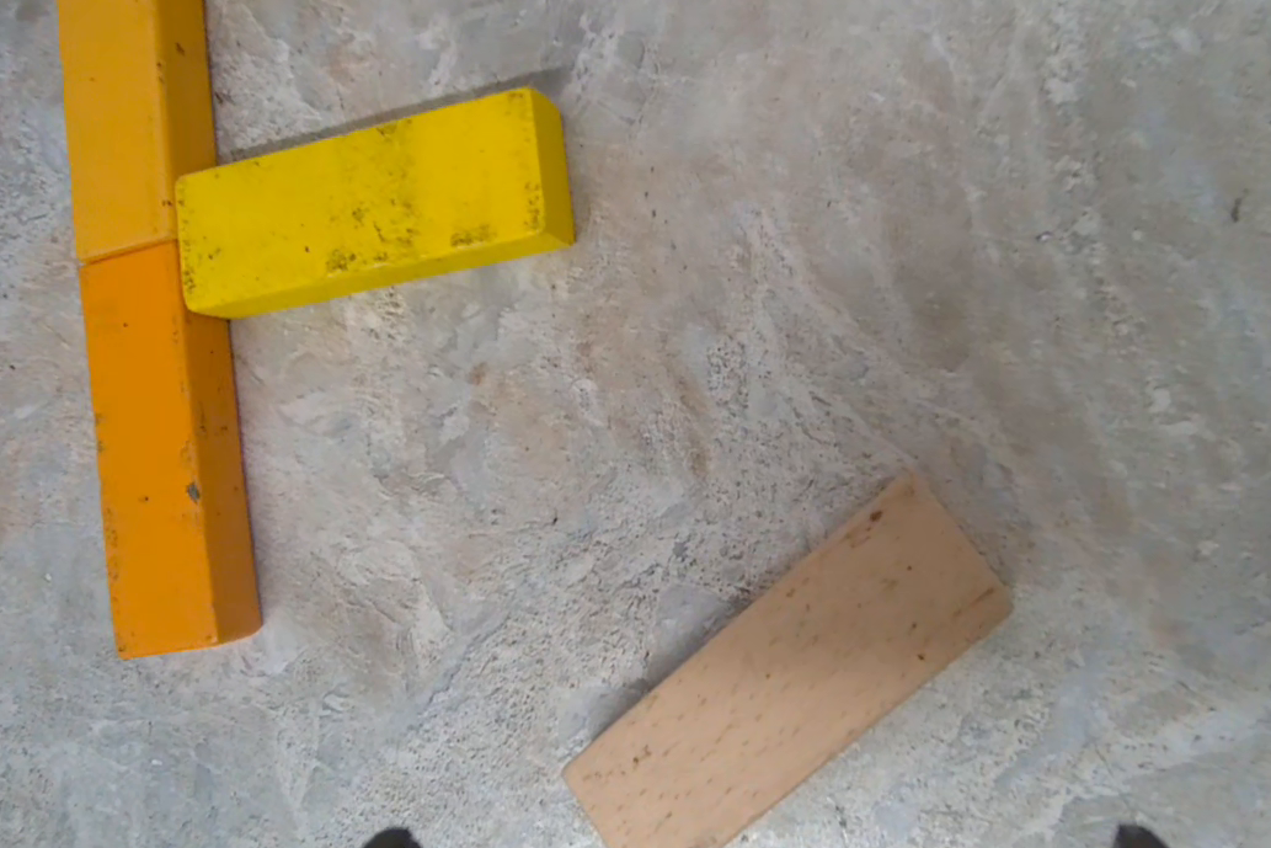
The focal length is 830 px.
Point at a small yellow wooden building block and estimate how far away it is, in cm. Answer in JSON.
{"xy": [422, 196], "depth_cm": 17.9}
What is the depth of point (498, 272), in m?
0.191
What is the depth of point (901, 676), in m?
0.155
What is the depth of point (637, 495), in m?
0.181
